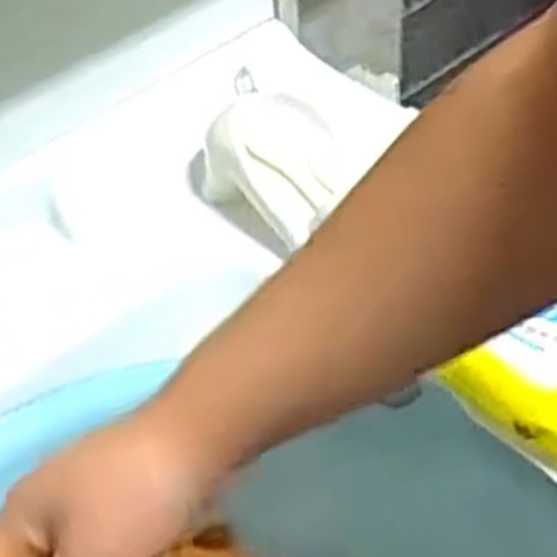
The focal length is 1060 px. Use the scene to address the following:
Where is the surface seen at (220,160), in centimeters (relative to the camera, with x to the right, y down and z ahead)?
(-4.2, -8.5, 76.1)

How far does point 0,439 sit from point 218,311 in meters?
0.27

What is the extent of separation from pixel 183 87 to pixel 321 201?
14.8 cm

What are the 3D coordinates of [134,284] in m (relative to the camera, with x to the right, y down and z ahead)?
(-0.100, 0.004, 0.743)

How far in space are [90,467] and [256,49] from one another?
45.3 cm

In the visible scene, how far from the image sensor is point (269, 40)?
0.83 m

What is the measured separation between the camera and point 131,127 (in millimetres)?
787

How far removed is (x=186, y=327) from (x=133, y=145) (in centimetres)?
14.6

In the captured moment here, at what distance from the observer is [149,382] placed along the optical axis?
0.53 m

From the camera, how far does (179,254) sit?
760mm

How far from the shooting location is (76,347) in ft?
2.36

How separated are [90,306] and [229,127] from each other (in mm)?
160

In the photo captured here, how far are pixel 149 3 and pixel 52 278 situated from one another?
0.21 m

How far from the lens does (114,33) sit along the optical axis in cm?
74.6

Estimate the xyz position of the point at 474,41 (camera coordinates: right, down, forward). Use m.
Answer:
(0.201, -0.244, 1.101)

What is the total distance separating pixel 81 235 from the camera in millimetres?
770

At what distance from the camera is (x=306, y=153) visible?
726 millimetres

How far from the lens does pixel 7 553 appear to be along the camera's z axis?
17.09 inches
